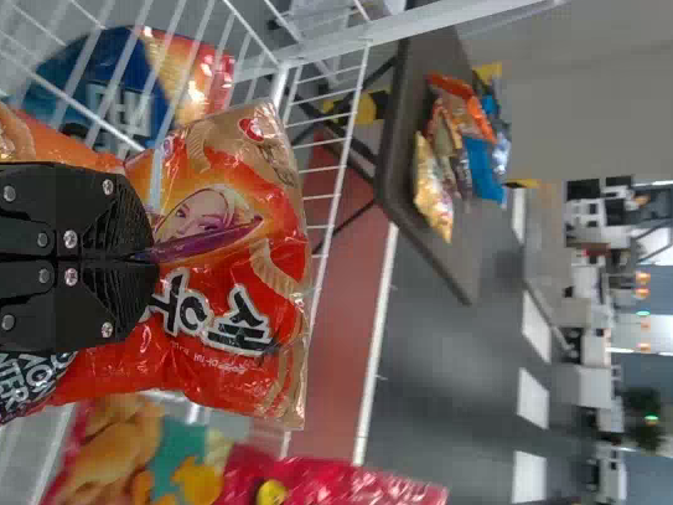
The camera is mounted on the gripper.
range to the spot at pixel (56, 242): 0.12 m
camera-nearest of the spot at pixel (327, 49) and the spot at pixel (568, 15): The spot at pixel (327, 49)
the spot at pixel (410, 412) or the spot at pixel (570, 134) nearer camera: The spot at pixel (570, 134)
the spot at pixel (440, 91) z-depth: 1.30 m
depth to the spot at pixel (434, 57): 1.35 m
the spot at pixel (434, 57) → the spot at pixel (410, 412) length: 2.25 m
d(the spot at pixel (327, 49), the spot at pixel (56, 242)): 0.39 m
